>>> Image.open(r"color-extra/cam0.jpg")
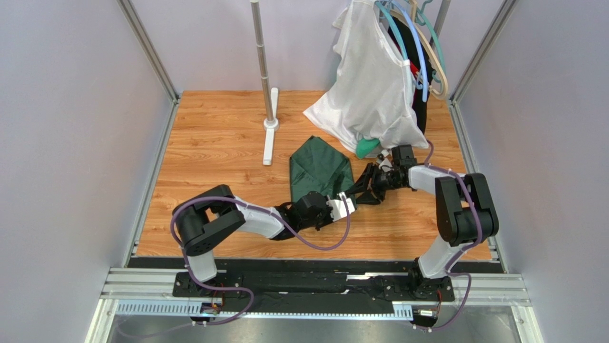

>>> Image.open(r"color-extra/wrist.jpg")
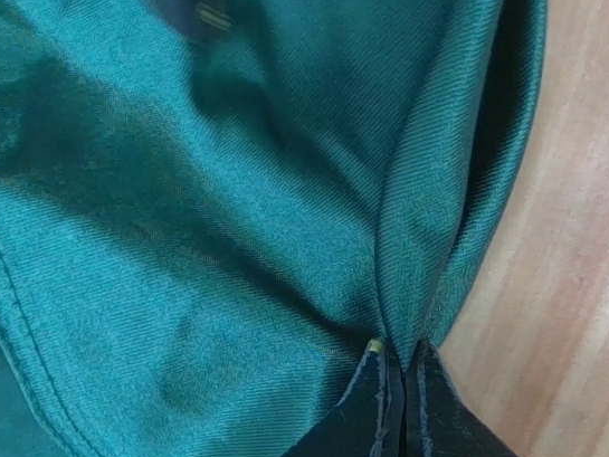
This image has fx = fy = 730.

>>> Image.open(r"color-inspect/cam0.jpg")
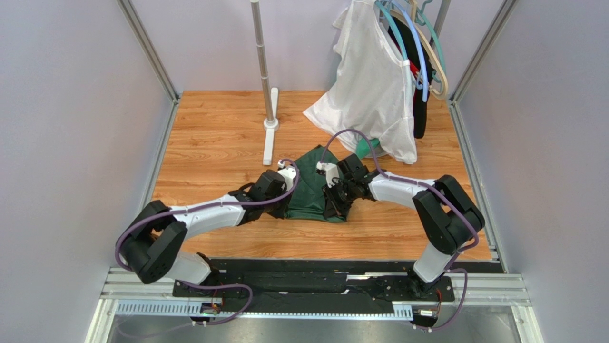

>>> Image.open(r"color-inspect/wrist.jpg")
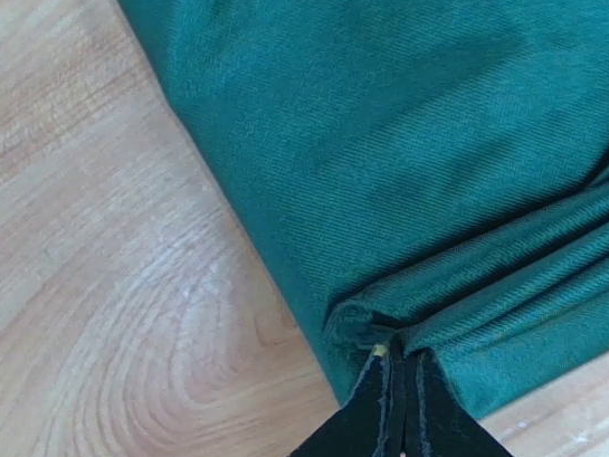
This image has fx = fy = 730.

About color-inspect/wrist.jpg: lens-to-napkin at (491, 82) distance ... 15.4 cm
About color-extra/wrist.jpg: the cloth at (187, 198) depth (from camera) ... 17.6 cm
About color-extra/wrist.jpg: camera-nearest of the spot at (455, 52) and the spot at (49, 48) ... the spot at (455, 52)
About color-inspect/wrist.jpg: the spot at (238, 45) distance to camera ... 15.5 cm
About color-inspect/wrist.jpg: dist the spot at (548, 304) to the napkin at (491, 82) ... 5.0 cm
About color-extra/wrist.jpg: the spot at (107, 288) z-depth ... 17.7 cm
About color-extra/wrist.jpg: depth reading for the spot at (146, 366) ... 17.1 cm
